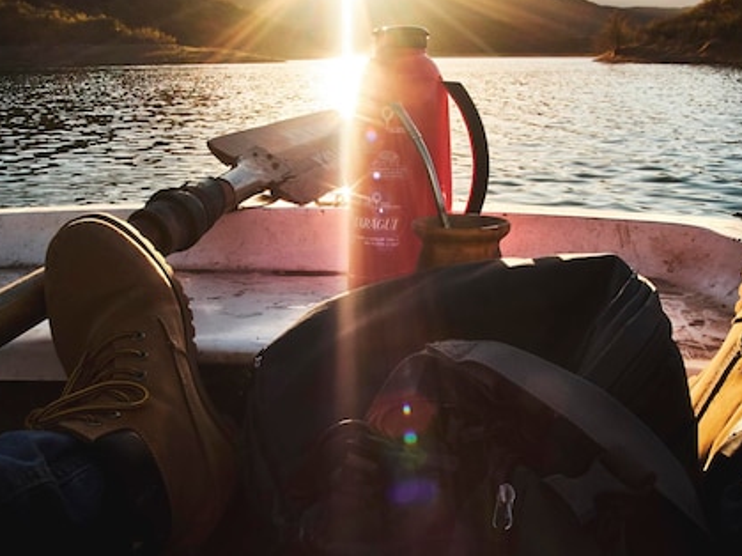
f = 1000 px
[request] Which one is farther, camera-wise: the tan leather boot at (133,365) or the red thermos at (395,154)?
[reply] My answer is the red thermos.
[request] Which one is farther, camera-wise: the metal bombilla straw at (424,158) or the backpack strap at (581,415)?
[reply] My answer is the metal bombilla straw.
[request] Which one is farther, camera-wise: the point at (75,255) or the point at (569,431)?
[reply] My answer is the point at (75,255).
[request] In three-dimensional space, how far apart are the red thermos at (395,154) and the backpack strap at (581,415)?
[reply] That's roughly 608mm.
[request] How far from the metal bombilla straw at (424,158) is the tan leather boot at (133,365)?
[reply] Close to 398mm.
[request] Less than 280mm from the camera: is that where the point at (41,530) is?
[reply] no
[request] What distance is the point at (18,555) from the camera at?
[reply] Maybe 622mm.
